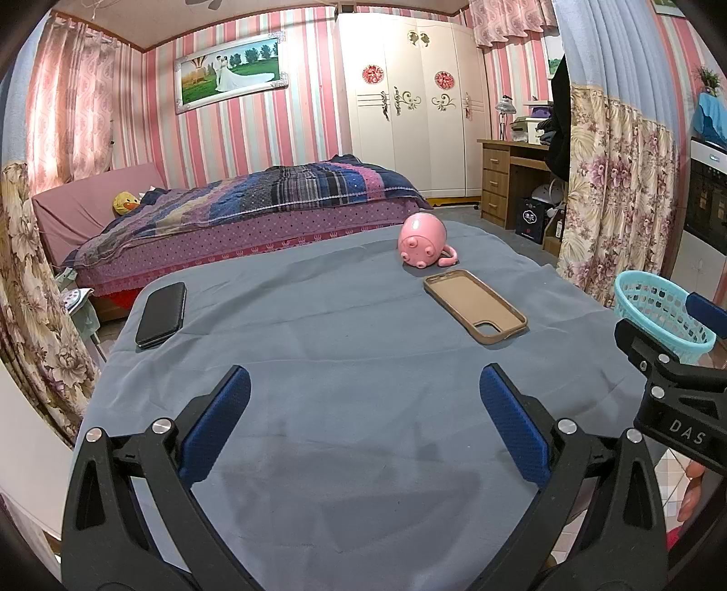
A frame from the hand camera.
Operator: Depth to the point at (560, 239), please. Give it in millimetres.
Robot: Roughly 1571 mm from the viewpoint.
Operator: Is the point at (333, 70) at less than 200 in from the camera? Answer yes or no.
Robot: yes
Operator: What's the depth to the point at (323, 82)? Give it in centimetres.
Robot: Roughly 248.2 cm.
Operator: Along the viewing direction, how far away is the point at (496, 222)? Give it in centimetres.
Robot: The depth is 219.5 cm.
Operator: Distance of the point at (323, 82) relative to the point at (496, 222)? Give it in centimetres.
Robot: Estimated: 235.4 cm.
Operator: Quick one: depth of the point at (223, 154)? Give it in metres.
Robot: 2.617 m or so.
